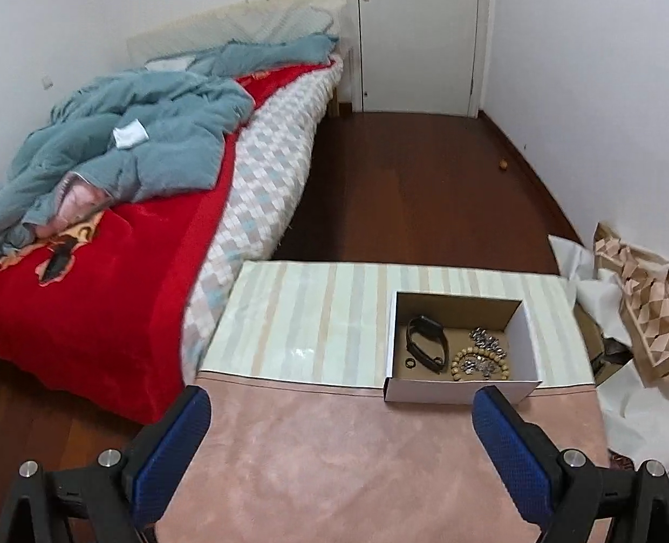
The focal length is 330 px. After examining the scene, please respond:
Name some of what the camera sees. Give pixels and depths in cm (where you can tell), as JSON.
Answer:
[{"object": "small dark ring", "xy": [410, 361]}, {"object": "white cardboard box", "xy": [461, 390], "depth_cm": 33.4}, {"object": "striped mat", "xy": [315, 316], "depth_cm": 47.6}, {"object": "pink cloth", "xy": [348, 476], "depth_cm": 31.8}]

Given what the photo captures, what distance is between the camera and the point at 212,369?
0.421 m

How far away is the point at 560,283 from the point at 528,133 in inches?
56.03

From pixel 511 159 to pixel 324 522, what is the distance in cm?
201.2

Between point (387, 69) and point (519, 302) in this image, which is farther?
point (387, 69)

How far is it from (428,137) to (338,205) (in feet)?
3.056

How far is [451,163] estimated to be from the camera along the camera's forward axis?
65.15 inches

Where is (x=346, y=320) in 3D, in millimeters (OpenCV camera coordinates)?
(17, 69, 468)

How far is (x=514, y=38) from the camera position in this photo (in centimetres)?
134.7

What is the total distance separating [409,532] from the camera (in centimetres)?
26.6

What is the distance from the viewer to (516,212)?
1.352 metres

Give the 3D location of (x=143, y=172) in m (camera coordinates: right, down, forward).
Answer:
(-0.433, -0.231, 0.639)

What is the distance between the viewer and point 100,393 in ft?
1.668

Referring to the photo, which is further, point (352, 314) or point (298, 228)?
point (298, 228)

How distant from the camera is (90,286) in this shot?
18.48 inches

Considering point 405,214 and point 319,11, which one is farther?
point 319,11

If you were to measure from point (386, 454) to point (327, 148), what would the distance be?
5.755ft

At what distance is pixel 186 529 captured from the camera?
26.8 centimetres
